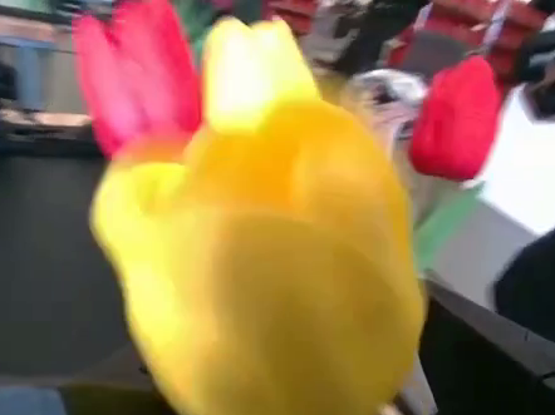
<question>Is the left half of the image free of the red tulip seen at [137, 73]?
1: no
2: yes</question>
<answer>1: no</answer>
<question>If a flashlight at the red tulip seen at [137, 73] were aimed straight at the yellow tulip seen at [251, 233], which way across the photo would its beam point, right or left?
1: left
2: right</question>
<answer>2: right</answer>
